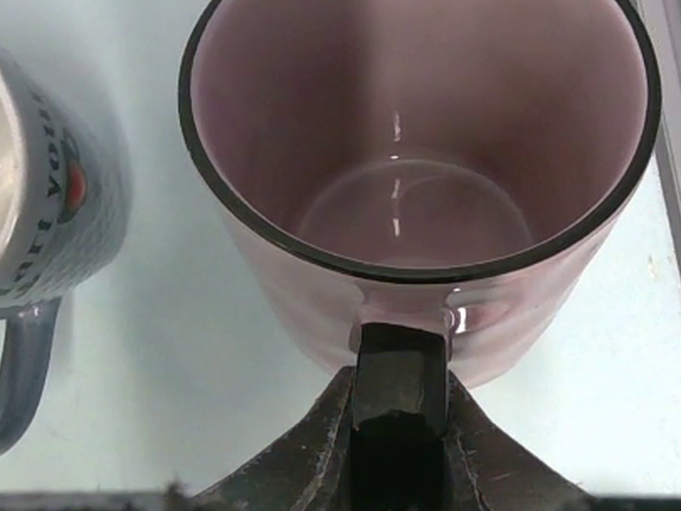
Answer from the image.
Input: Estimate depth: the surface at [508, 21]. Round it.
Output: approx. 0.15 metres
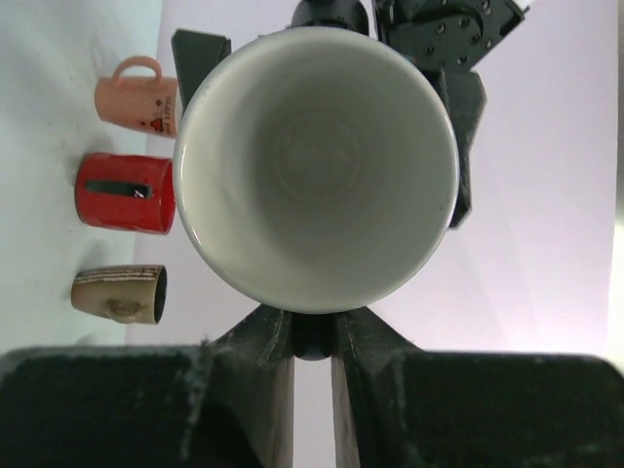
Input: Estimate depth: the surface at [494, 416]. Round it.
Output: approx. 0.03 metres
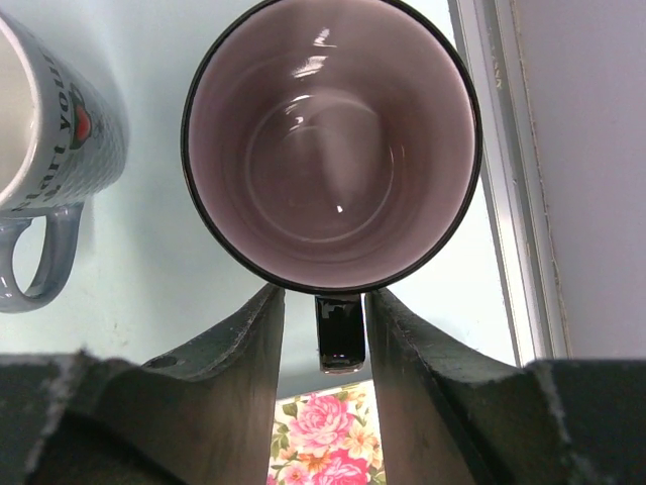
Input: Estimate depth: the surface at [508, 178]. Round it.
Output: approx. 0.21 metres
